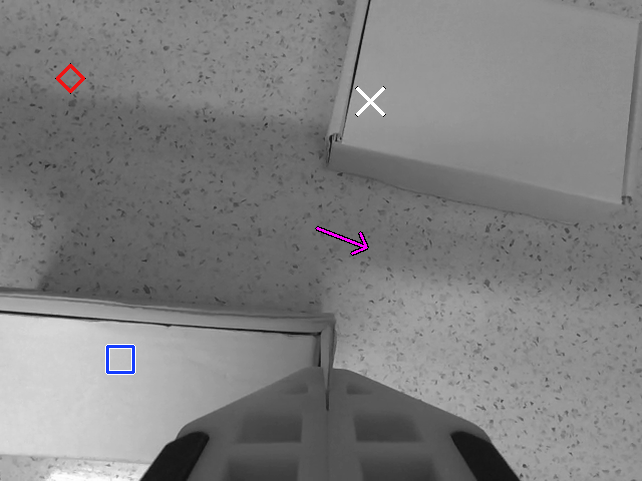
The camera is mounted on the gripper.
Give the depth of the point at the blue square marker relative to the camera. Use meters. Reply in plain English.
About 0.108 m.
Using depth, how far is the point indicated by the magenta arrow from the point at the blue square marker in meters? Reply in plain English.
My estimate is 0.143 m.
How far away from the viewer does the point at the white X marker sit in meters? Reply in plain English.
It's 0.191 m away.
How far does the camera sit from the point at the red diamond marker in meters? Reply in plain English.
The depth is 0.228 m.
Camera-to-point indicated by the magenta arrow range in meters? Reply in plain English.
The camera is 0.222 m from the point indicated by the magenta arrow.
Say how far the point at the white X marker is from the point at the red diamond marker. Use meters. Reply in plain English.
Somewhere around 0.177 m.
